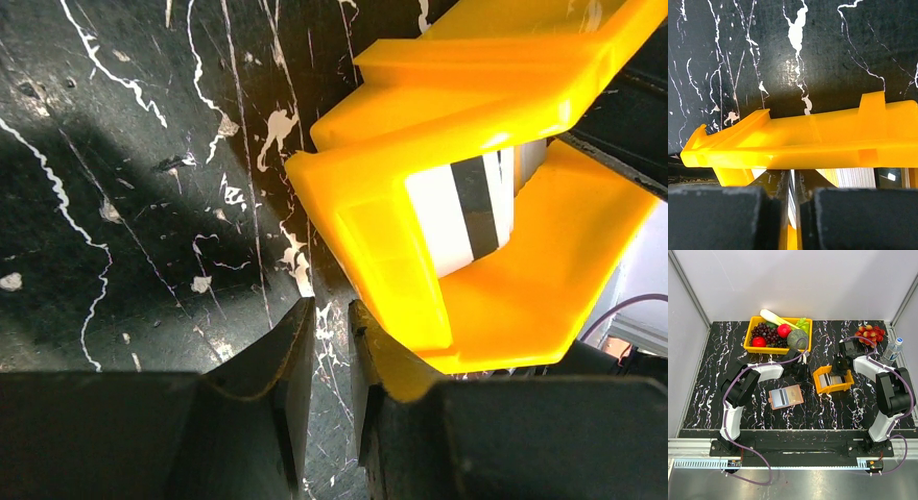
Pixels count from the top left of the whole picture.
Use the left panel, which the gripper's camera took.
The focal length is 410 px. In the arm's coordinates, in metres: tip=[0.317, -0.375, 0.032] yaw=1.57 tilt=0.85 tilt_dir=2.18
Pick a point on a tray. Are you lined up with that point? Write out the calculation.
Tray: at (522, 303)
Where the gripper would land if lowered vertically: (300, 289)
Error right in the picture ≈ 0.075 m
Error up in the picture ≈ -0.011 m
Picture right, in the arm's axes = (cos(yaw), sin(yaw)) = (cos(1.57), sin(1.57)) = (0.001, 1.000)
Picture up, in the arm's axes = (-sin(yaw), cos(yaw)) = (-1.000, 0.001)
Move = error right × picture right + error up × picture up = 0.075 × (0.001, 1.000) + (-0.011) × (-1.000, 0.001) = (0.011, 0.075) m
Goal = tip + move = (0.317, -0.375) + (0.011, 0.075) = (0.328, -0.300) m
Length of the move = √(0.011² + 0.075²) = 0.076 m
Lined up (within 0.02 m)? 0.076 ≥ 0.02, so no
